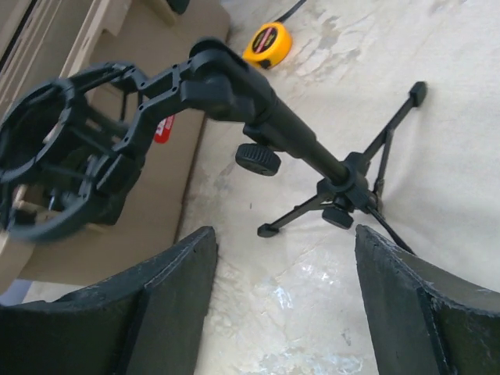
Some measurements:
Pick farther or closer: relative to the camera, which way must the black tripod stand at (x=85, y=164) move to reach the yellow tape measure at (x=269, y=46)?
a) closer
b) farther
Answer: b
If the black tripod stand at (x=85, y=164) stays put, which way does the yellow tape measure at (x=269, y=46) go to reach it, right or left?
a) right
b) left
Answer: b
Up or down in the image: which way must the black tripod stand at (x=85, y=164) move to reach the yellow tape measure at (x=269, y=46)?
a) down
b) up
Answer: b
